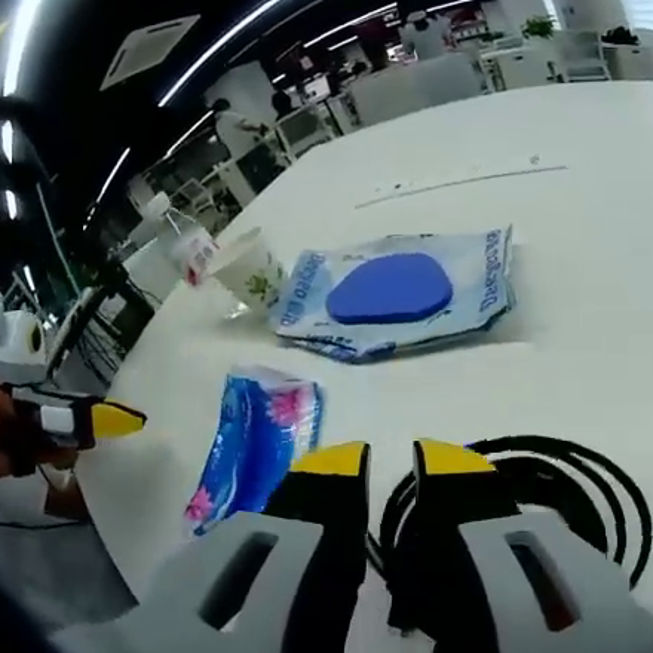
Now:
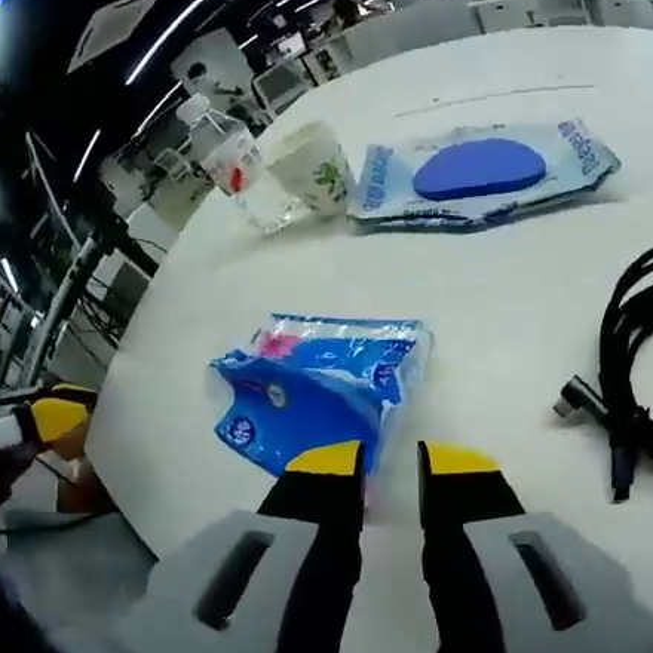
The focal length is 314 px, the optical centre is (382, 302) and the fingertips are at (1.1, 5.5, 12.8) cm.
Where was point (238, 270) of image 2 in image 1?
[197, 351]
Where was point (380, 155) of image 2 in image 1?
[310, 264]
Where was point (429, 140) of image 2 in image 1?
[359, 248]
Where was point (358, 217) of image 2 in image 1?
[275, 331]
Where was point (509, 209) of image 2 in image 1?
[390, 348]
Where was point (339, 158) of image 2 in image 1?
[269, 269]
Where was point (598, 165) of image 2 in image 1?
[495, 302]
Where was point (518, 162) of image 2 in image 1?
[422, 289]
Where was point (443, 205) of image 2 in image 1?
[342, 331]
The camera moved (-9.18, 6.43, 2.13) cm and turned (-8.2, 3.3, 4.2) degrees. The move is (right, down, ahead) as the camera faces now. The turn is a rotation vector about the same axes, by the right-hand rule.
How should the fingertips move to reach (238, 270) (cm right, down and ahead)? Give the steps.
In image 1: (197, 351)
Lens distortion: too large to triangulate
Estimated depth ≈ 31.5 cm
Right of the camera ≈ -15.7 cm
Down from the camera ≈ -3.4 cm
From the fingertips = (right, down, depth) - fingertips = (-15.7, -3.4, 31.5) - (1.1, 5.5, 12.8) = (-16.8, -8.9, 18.7) cm
Would closing now pinch that exact spot? no
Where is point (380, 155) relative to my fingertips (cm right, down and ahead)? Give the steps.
In image 1: (310, 264)
Lens distortion: small
With the camera's turn undone = (310, 264) rotated by (8.2, -3.3, -4.2) degrees = (284, 223)
Shift in x = 284 - 380 = -96 px
Pixels from centre = 284 - 382 = -98 px
Depth = (focal length * move right - pixels from centre * move ahead) / shift = (314 * (-9.18) - (-98) * 2.13) / (-96) = (-2882.52 - (-208.74)) / (-96) = -2673.78 / (-96) = 27.9 cm
Right of the camera ≈ -0.2 cm
Down from the camera ≈ -14.2 cm
From the fingertips = (right, down, depth) - fingertips = (-0.2, -14.2, 27.9) - (1.1, 5.5, 12.8) = (-1.3, -19.7, 15.1) cm
Would closing now pinch that exact spot? no
